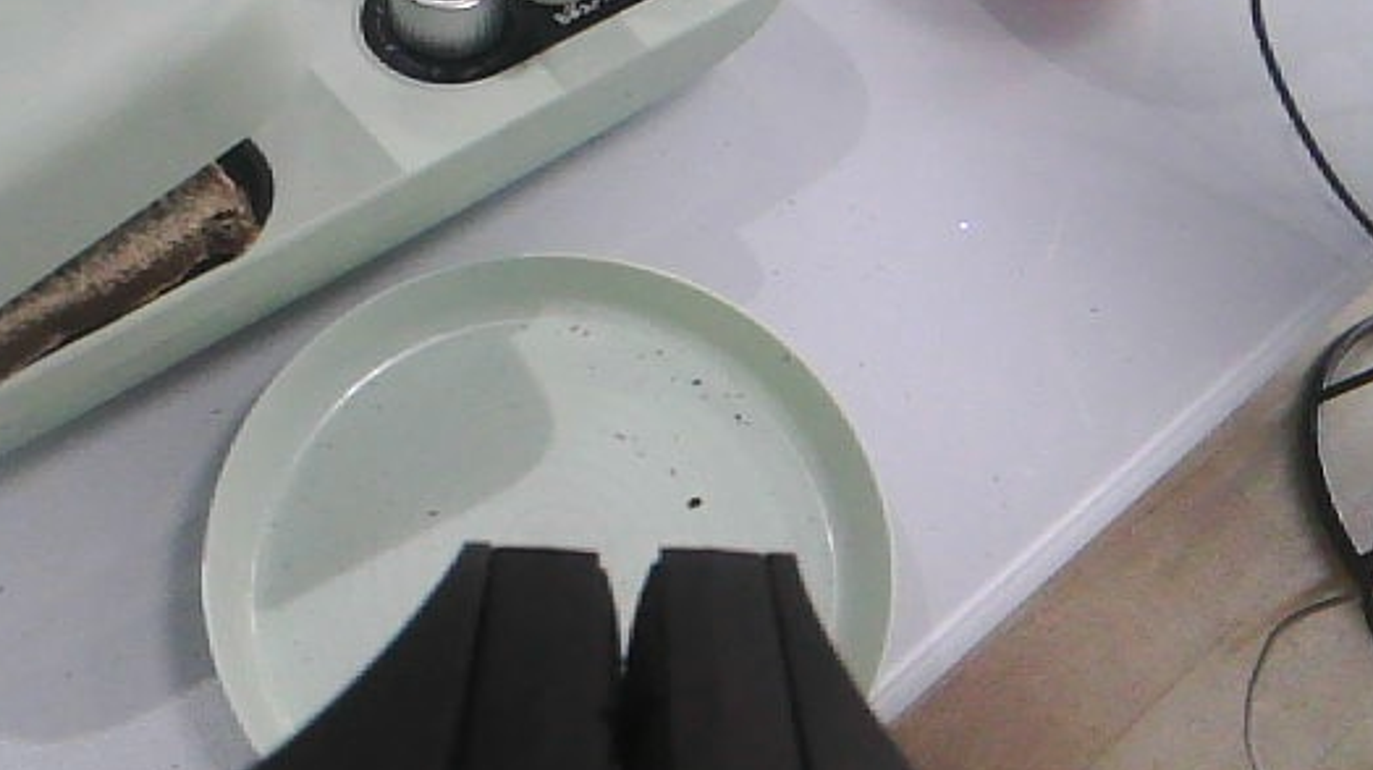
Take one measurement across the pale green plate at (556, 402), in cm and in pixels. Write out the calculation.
Actual span: about 18.2 cm
Opposite edges: (209, 524), (863, 453)
Apparent span = sqrt((863 - 209)^2 + (524 - 453)^2) = 658 px
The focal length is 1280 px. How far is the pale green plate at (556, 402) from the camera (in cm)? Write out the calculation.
Depth = focal length * actual span / apparent span = 1280 * 18.2 / 658 = 35.4 cm
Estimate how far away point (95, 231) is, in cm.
29.4
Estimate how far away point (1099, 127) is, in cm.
47.8
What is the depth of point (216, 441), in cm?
37.3
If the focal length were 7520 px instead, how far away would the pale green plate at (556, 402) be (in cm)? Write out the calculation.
Depth = focal length * actual span / apparent span = 7520 * 18.2 / 658 = 208.0 cm
